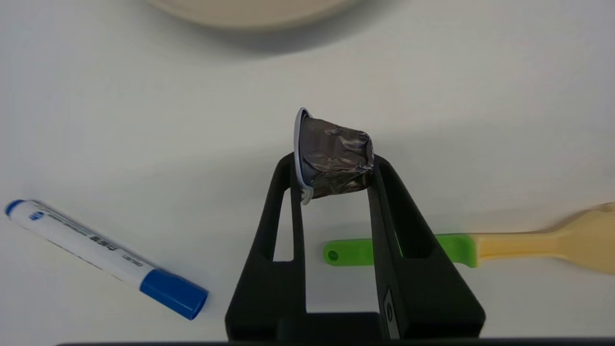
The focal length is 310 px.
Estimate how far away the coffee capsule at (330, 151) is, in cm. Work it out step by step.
Actual size ≈ 2.8 cm
Edge pixels: (294, 158), (372, 145)
Apparent size = √((372 - 294)² + (158 - 145)²) = 79 px
Depth = focal length × actual size / apparent size = 310 × 2.8 / 79 = 11.0 cm
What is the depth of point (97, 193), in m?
0.20
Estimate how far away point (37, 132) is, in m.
0.20
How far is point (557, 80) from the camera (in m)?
0.15
